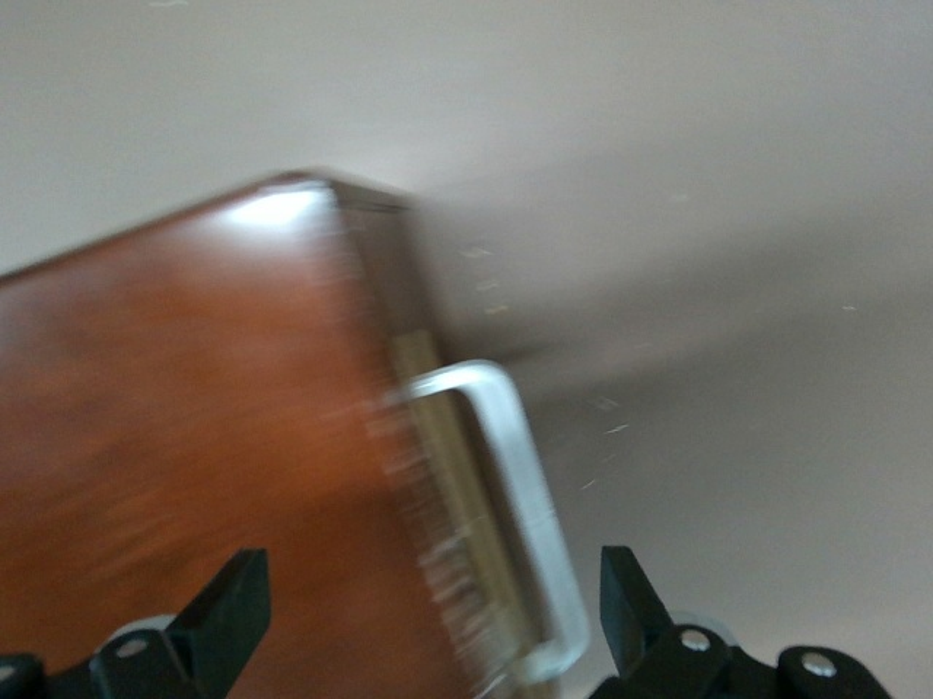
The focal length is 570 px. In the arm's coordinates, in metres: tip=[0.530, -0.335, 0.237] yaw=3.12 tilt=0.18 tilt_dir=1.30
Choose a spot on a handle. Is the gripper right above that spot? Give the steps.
Handle: pixel (484, 382)
Spot straight below the gripper: (452, 470)
Error right in the image ≈ 0.012 m
Error up in the image ≈ 0.025 m
Image right, in the arm's axes = (cos(yaw), sin(yaw)) = (cos(3.12), sin(3.12)) = (-1.000, 0.022)
Image up, in the arm's axes = (-sin(yaw), cos(yaw)) = (-0.022, -1.000)
Move = error right * image right + error up * image up = 0.012 * (-1.000, 0.022) + 0.025 * (-0.022, -1.000) = (-0.013, -0.025) m
New position = tip + move = (0.530, -0.335) + (-0.013, -0.025) = (0.517, -0.360) m
Length of the move = sqrt((-0.013)^2 + (-0.025)^2) = 0.028 m
Lined up (within 0.02 m)? 0.028 >= 0.02, so no
